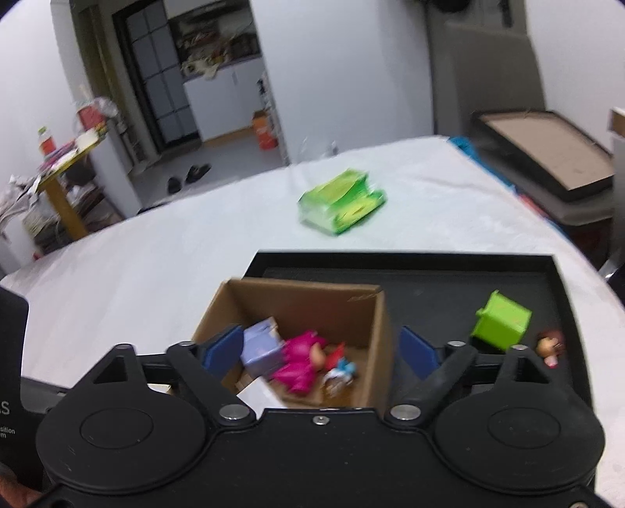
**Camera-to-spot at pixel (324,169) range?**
64.9cm.

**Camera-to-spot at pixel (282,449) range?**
4.6cm.

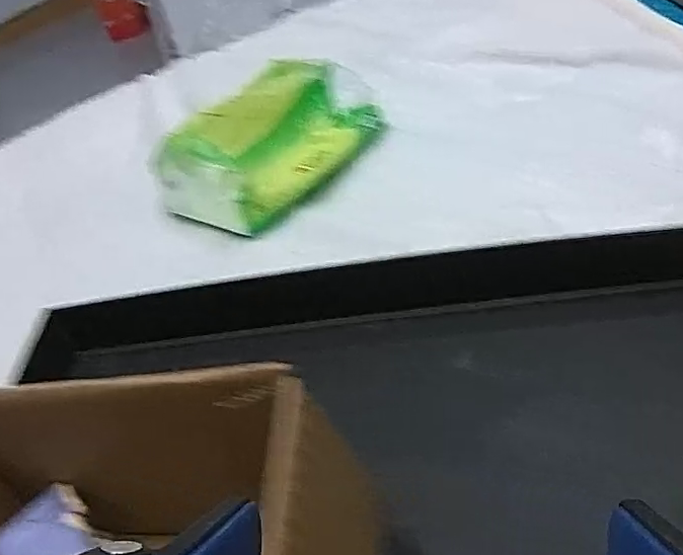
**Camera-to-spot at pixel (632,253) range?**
32.0cm.

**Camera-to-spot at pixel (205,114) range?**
46.9cm.

